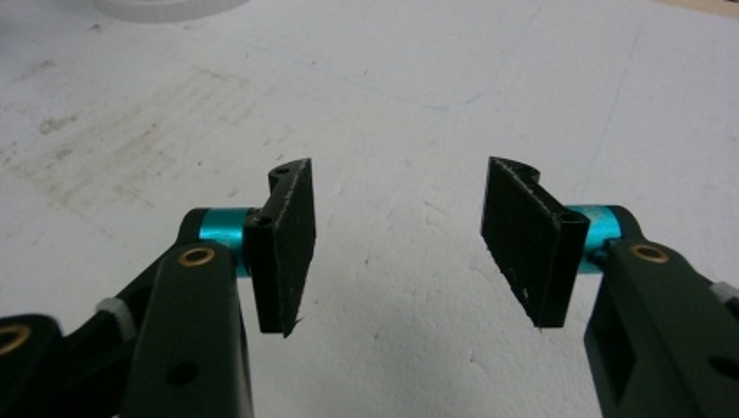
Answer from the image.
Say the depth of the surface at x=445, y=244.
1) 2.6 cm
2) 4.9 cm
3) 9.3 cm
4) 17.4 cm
4
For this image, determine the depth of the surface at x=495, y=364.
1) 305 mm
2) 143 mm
2
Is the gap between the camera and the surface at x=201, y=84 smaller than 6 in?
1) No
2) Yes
1
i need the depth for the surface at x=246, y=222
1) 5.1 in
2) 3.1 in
2
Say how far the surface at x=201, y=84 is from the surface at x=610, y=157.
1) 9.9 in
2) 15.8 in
1
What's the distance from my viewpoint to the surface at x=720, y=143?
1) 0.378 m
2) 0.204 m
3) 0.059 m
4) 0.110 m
2
